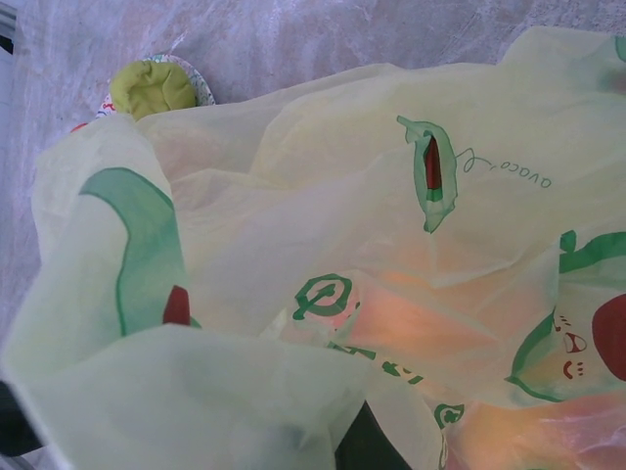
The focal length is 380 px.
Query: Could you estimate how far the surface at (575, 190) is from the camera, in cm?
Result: 17.3
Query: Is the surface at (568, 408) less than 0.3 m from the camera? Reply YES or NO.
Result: YES
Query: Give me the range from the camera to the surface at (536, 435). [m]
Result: 0.158
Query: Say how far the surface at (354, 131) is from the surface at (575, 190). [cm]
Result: 11.6
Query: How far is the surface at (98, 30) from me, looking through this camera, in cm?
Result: 48.4
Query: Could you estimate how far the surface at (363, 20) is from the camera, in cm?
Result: 25.8
